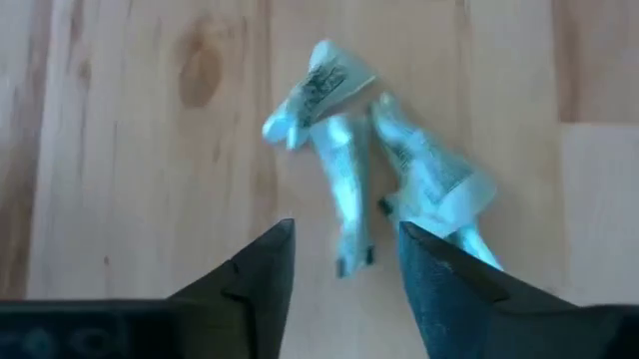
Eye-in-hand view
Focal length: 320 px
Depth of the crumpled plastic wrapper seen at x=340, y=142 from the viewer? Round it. 13 cm
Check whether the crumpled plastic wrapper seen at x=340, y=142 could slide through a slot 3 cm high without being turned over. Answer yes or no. yes
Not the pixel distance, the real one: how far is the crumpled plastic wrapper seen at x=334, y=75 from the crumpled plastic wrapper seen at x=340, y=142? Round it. 3 cm
